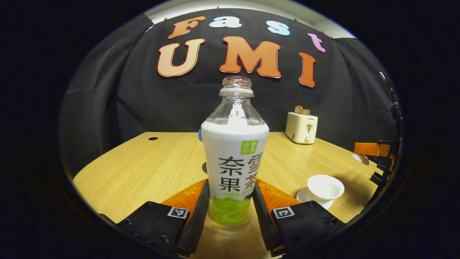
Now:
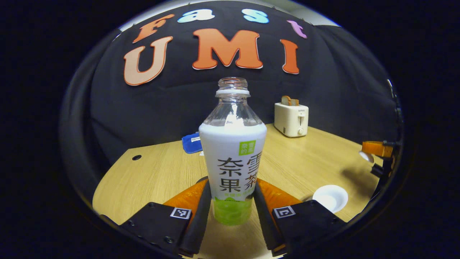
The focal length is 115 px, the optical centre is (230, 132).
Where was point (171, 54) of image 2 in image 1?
[202, 54]
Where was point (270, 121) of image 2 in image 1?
[281, 129]
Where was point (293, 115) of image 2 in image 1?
[303, 123]
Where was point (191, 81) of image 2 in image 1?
[217, 81]
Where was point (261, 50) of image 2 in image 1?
[281, 61]
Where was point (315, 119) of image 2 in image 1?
[325, 131]
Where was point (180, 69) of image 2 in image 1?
[208, 69]
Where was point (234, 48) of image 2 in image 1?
[257, 57]
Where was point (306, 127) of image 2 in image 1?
[313, 136]
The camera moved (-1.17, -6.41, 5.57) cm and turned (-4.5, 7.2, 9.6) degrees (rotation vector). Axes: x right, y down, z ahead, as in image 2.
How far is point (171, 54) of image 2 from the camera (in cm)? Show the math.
Match in image 1: (202, 54)
Lens distortion: too large to triangulate
Estimated depth ≈ 39.1 cm
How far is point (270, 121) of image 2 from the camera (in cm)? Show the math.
Match in image 1: (281, 129)
Lens distortion: small
Without the rotation = (281, 129) rotated by (4.5, -7.2, -9.6) degrees = (263, 113)
Disparity in y = 113 - 121 = -8 px, too small to triangulate
Estimated depth ≈ 73.8 cm
